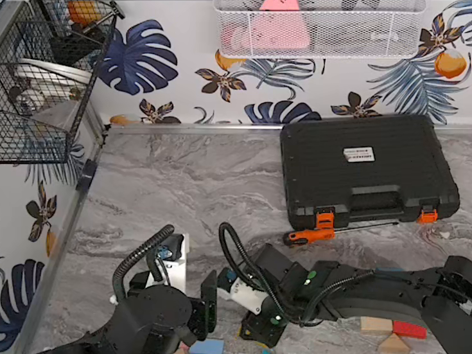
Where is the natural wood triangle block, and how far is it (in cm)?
(390, 345), 88.1 cm
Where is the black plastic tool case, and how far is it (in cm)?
(342, 169), 108.5 cm
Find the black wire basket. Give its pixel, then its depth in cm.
(19, 95), 85.2 cm
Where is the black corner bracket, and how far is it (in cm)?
(91, 165), 116.3 cm
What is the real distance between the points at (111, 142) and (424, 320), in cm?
97.3
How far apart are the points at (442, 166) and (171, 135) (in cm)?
67.1
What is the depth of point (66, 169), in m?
1.13
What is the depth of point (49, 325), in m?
0.92
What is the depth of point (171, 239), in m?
0.57
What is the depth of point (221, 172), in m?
1.16
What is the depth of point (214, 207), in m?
1.09
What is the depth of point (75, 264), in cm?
99.9
